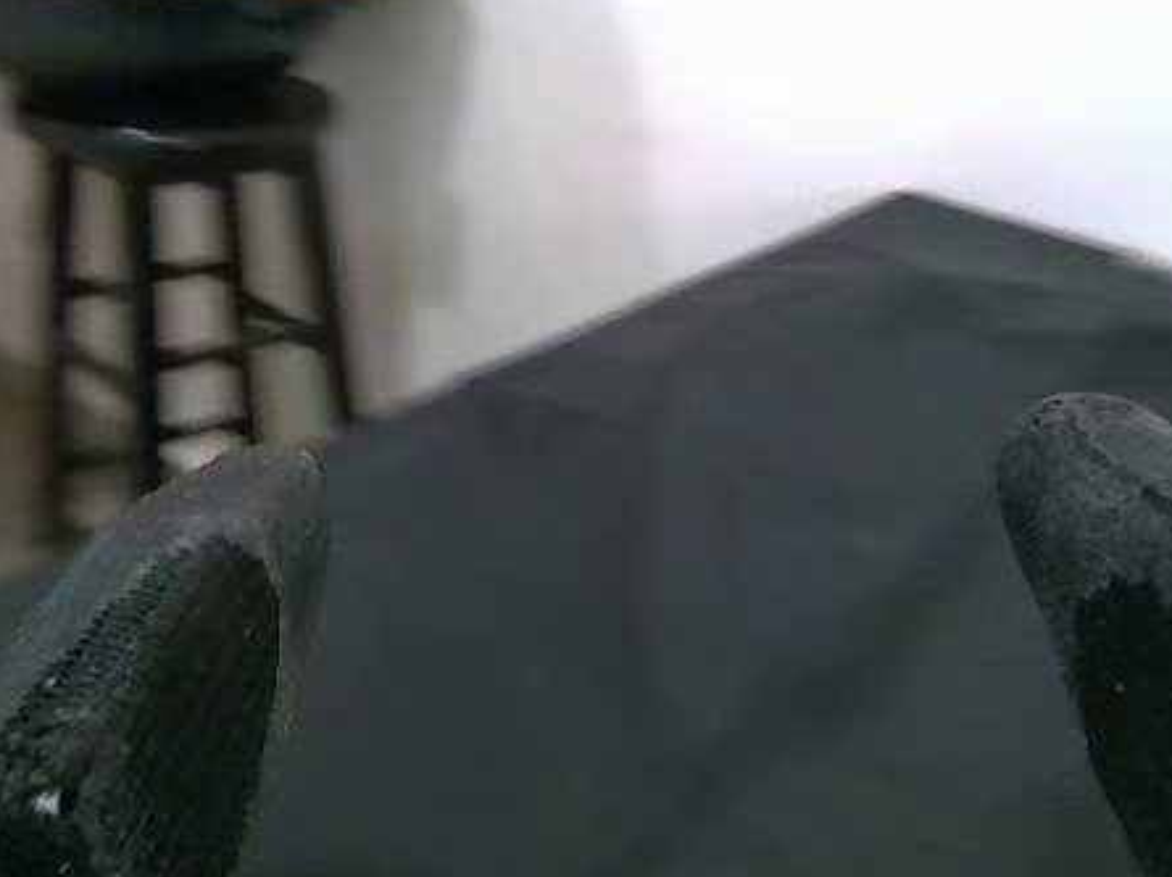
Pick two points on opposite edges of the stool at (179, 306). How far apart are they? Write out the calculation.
Actual span ≈ 29.3 cm
Endpoints: (47, 314), (339, 297)
Apparent span = √((339 - 47)² + (314 - 297)²) = 292 px
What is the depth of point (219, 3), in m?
0.844
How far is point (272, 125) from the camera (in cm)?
90.0
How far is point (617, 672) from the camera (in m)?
0.279
